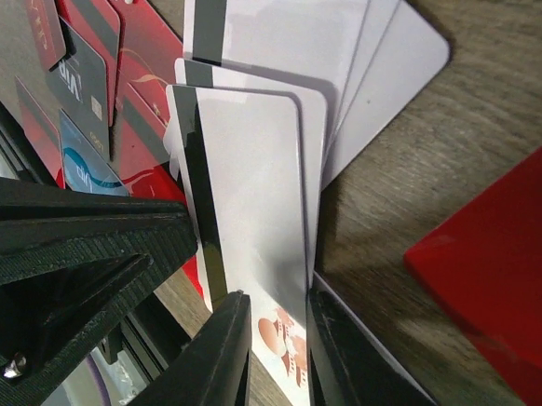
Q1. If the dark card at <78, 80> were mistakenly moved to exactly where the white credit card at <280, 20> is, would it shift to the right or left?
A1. right

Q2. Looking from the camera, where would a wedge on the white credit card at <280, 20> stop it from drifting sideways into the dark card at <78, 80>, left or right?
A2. left

